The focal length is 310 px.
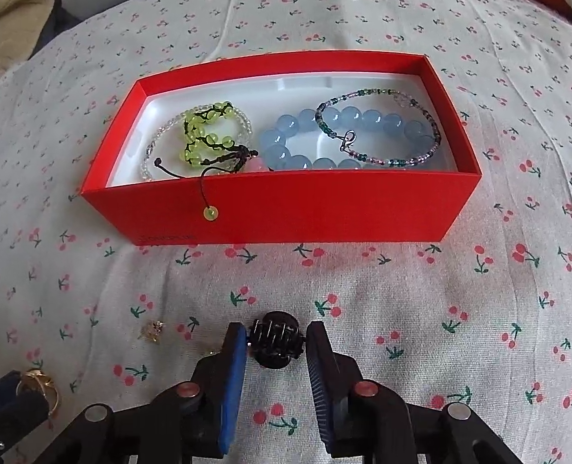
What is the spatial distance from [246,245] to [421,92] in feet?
0.421

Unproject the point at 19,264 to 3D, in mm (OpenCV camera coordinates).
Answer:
(-197, 20, 164)

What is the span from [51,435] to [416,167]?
0.235 m

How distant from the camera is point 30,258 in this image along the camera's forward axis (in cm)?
16.4

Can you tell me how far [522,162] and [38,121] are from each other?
492mm

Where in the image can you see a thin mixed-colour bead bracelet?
(381, 126)

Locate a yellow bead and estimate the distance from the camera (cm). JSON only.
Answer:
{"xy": [209, 212], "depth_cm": 11.9}

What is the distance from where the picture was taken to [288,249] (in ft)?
0.505

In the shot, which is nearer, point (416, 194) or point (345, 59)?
point (416, 194)

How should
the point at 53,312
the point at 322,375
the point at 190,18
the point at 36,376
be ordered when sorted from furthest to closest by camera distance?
1. the point at 190,18
2. the point at 53,312
3. the point at 36,376
4. the point at 322,375

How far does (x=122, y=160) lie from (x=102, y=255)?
0.059 m

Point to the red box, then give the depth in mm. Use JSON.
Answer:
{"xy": [301, 212], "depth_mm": 130}

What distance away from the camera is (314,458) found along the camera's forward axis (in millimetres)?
102

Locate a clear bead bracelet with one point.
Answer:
(156,147)

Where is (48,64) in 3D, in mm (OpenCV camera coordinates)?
(-378, -282, 331)

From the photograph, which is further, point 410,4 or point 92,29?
point 92,29

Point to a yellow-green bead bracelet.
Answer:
(208, 133)

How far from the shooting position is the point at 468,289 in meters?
0.128

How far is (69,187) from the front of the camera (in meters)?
0.192

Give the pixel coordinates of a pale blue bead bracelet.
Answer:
(301, 141)

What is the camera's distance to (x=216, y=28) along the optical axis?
28.1cm

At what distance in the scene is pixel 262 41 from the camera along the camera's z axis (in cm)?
26.0

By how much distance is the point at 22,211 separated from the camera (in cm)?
18.9
